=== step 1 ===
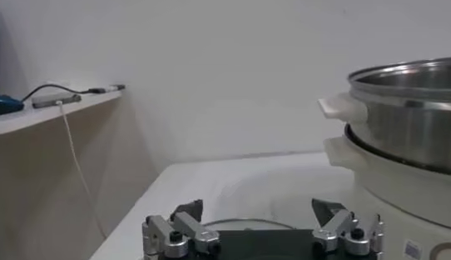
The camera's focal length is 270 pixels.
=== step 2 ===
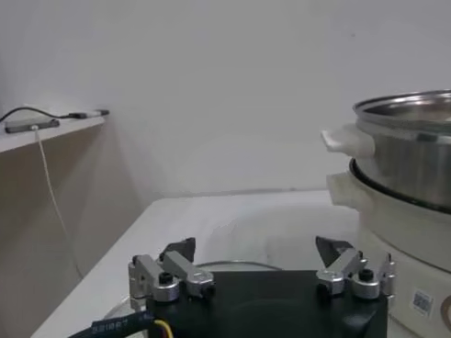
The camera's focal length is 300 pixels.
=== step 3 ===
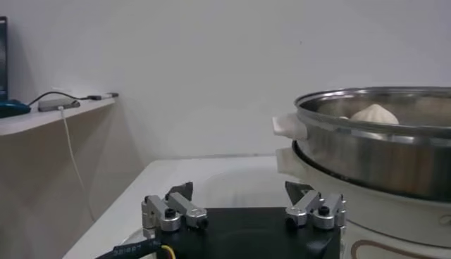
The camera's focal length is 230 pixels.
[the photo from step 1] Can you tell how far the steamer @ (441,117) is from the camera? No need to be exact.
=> 0.21 m
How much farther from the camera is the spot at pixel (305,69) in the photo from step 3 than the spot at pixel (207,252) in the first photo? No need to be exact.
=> 0.48 m
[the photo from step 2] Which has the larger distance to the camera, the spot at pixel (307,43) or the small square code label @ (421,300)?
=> the spot at pixel (307,43)
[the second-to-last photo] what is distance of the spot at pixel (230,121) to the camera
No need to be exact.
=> 0.68 m
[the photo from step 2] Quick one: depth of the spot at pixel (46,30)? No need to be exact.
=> 0.68 m
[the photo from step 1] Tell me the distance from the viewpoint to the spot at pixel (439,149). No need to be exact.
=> 0.22 m
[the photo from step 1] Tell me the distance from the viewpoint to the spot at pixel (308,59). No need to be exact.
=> 0.63 m
